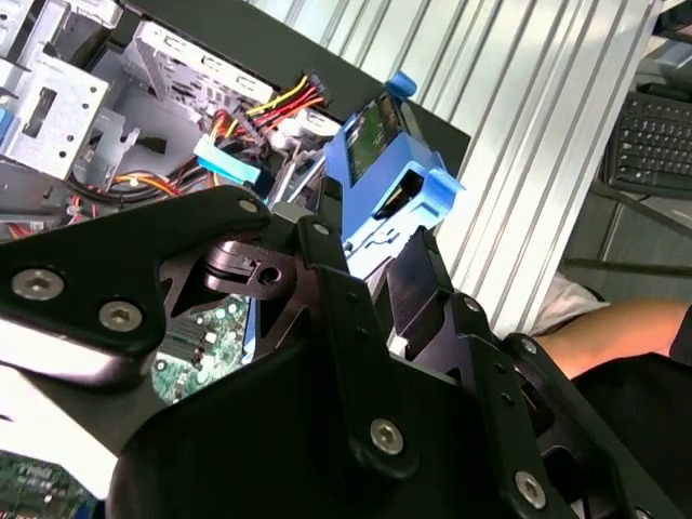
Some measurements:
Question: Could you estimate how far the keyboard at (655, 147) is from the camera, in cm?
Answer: 67.2

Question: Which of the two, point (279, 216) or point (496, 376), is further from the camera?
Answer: point (279, 216)

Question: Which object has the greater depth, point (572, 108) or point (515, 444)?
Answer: point (572, 108)

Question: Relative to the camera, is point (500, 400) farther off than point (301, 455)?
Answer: Yes

